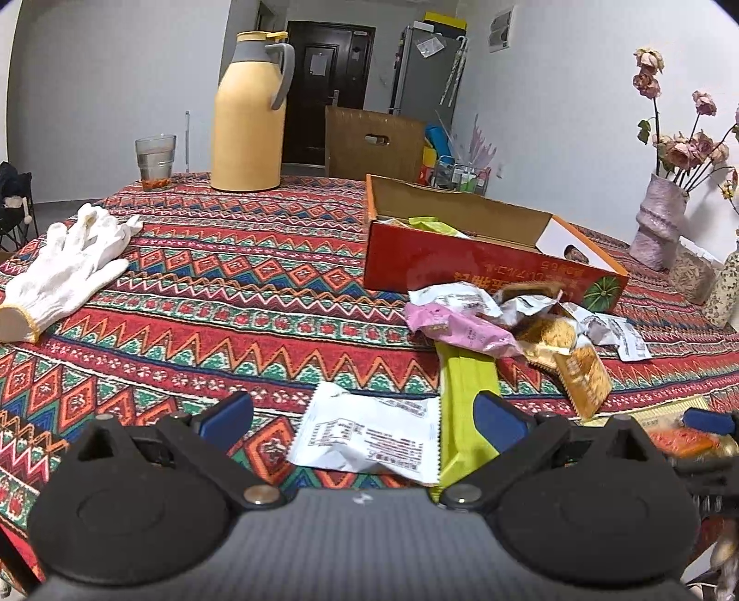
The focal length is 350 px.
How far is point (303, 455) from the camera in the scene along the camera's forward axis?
0.173m

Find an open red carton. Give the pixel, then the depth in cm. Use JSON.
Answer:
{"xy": [485, 259], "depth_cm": 31.9}

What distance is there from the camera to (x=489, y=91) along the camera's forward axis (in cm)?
195.7

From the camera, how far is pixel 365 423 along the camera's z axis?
0.600ft

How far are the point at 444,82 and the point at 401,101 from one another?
44.3 centimetres

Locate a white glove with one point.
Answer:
(65,273)

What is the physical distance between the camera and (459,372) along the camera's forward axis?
227mm

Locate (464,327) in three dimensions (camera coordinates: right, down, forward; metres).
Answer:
(0.069, 0.013, 0.230)

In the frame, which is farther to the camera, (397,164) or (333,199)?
(397,164)

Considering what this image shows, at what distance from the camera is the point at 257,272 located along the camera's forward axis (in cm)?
33.9

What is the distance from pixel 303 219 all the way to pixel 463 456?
405 mm

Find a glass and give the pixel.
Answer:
(155, 160)

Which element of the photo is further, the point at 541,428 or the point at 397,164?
the point at 397,164

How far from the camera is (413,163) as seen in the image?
123.0 centimetres

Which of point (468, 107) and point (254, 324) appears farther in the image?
point (468, 107)

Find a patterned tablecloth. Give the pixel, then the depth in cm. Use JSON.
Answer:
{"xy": [231, 296], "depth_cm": 29.5}

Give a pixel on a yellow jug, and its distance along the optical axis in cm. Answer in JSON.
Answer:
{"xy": [250, 116], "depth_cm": 50.6}

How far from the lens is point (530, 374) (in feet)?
0.868

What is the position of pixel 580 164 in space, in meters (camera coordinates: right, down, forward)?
(0.890, -0.595, 1.129)

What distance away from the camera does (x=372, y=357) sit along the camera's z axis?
0.842 ft

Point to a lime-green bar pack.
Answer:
(467, 398)

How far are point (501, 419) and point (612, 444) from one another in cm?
4.6

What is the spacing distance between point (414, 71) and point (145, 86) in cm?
230.6
